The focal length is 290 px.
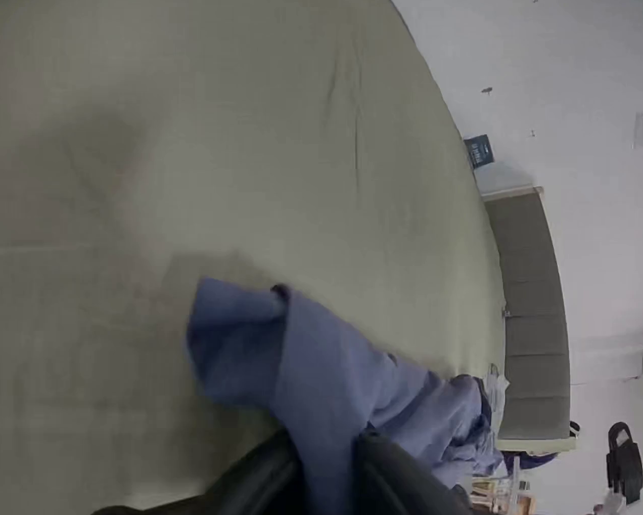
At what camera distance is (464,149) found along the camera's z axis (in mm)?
1027

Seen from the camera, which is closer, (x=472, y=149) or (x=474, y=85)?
(x=474, y=85)

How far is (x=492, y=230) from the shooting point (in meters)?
1.194

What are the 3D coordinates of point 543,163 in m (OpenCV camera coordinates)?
(1.047, -0.498, 1.071)

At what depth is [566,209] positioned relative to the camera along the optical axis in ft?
4.076

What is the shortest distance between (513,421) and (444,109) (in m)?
1.144

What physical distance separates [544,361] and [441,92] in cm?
108.2

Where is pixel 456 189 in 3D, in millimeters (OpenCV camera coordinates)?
(305, -164, 604)

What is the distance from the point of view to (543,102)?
0.823m

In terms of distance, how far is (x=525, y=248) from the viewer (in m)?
1.062

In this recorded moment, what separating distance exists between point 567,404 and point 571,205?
111.8cm

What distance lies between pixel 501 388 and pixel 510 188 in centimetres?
100.0

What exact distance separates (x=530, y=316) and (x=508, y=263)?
0.257 meters

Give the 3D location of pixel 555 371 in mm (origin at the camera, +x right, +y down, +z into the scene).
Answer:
(878, 394, 775)

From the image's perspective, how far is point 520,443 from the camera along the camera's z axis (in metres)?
0.728

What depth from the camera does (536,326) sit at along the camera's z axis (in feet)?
2.923

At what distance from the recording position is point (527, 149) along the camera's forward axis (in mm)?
1046

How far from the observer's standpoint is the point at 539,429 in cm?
70.9

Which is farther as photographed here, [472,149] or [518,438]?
[472,149]

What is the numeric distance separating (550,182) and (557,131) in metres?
0.332
